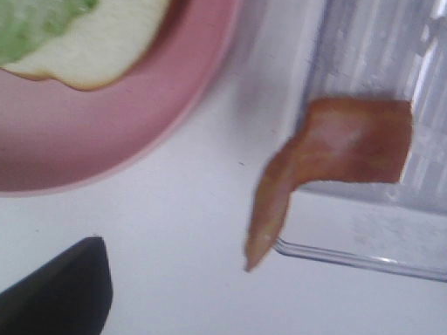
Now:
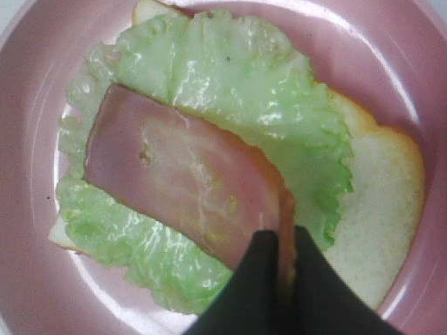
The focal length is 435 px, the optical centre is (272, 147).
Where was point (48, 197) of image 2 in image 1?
out of view
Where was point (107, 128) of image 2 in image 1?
out of view
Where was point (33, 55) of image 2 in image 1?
out of view
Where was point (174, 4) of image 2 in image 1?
out of view
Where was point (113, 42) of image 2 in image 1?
out of view
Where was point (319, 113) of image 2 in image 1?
out of view
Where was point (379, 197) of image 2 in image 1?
out of view
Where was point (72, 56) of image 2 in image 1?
out of view
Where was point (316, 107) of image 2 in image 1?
out of view
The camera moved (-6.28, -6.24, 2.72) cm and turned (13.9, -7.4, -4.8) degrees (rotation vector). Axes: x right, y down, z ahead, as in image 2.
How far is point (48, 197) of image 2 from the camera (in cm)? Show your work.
Match in image 1: out of view, so can't triangulate
Depth by eye ≈ 19.9 cm
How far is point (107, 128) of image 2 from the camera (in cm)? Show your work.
Match in image 1: out of view, so can't triangulate
Depth by eye ≈ 15.6 cm
